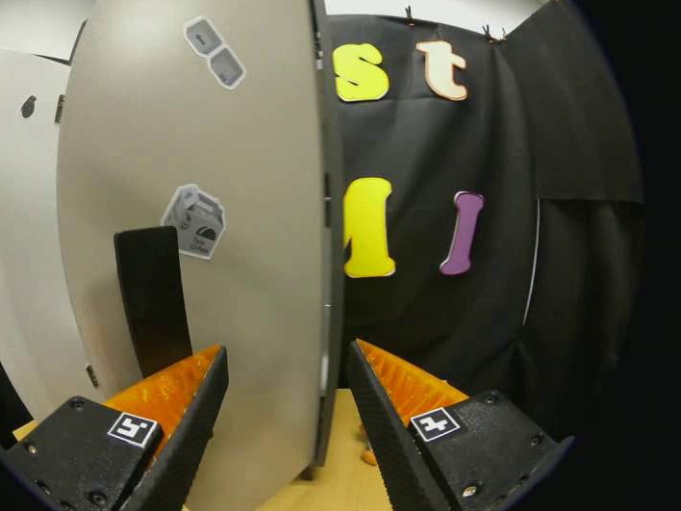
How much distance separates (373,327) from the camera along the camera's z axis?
2.974 ft

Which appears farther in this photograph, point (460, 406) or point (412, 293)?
point (412, 293)

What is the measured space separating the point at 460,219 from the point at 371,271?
33.5cm

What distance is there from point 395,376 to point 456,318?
35.24 inches

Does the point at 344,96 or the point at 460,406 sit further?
the point at 344,96

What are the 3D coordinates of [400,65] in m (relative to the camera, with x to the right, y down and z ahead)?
(0.245, -0.684, 0.726)

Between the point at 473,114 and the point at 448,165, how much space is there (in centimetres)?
24.9

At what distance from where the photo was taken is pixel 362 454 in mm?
473

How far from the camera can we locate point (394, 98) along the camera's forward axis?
0.76 meters

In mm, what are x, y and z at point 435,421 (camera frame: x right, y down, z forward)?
(35, 61, 75)

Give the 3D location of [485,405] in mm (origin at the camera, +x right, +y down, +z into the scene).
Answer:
(57, 60, 79)

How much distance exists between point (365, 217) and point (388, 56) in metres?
0.63

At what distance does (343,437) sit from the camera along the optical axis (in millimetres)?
540

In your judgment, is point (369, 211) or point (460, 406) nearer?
point (460, 406)

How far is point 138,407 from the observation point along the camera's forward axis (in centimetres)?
7.2

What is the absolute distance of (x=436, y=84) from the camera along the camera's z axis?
2.426 feet

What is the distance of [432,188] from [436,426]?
0.83 meters

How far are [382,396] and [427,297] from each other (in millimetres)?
837

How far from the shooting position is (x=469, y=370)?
0.96 m

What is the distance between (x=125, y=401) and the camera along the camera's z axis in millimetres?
72

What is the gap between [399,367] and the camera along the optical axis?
0.409ft
